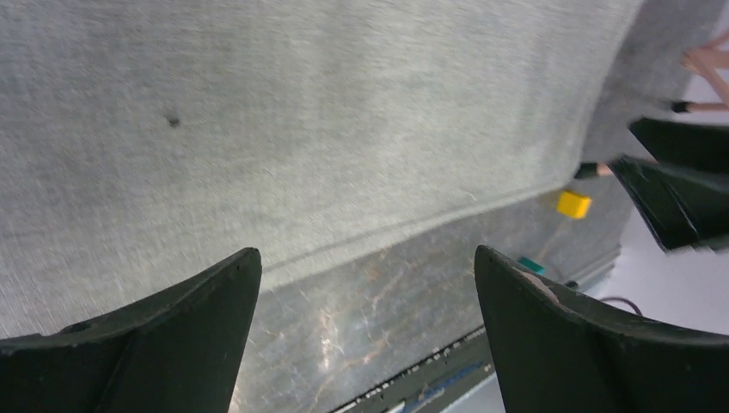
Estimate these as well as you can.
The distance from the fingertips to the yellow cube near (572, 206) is 37.8 centimeters.
